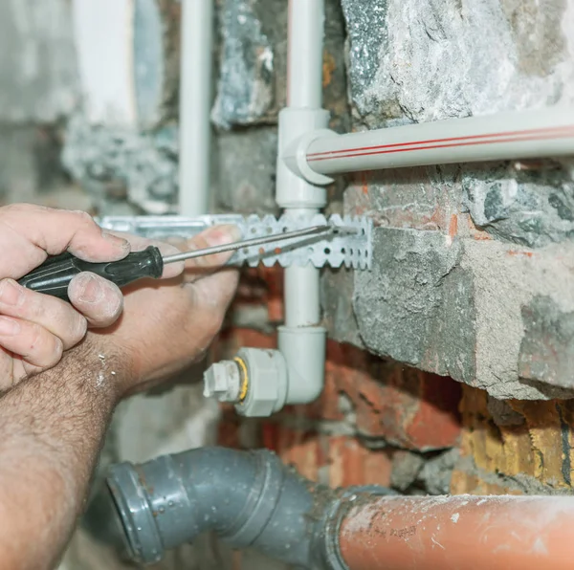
Of the surface at (x=123, y=197) and the pipe joint fitting at pixel (x=291, y=174), the shallower in depth is the pipe joint fitting at pixel (x=291, y=174).
Judging by eye, the perforated metal mounting strap is 68.8 cm from the camera.
Comparing the gray drain pipe at pixel (x=230, y=505) and the surface at (x=474, y=70), the smaller distance from the camera belongs to the surface at (x=474, y=70).
Of the surface at (x=364, y=464) and the surface at (x=107, y=245), the more distant from the viewpoint is the surface at (x=364, y=464).
The actual distance between the perforated metal mounting strap at pixel (x=266, y=226) and the pipe joint fitting at pixel (x=291, y=174) is close to 3.5 cm.
